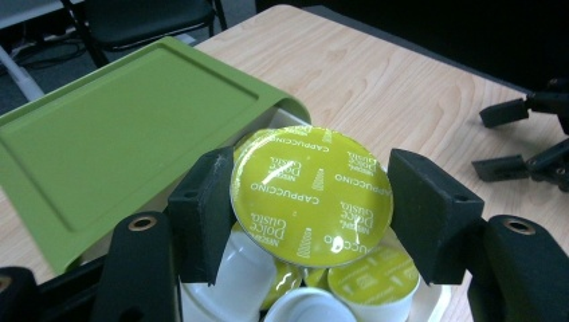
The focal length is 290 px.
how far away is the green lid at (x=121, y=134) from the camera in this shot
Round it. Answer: 16 cm
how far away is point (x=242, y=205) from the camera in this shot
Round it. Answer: 9 cm
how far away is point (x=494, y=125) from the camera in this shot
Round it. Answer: 33 cm
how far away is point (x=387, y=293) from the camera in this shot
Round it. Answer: 16 cm
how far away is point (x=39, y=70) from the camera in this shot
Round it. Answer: 151 cm
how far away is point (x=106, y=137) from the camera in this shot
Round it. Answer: 16 cm
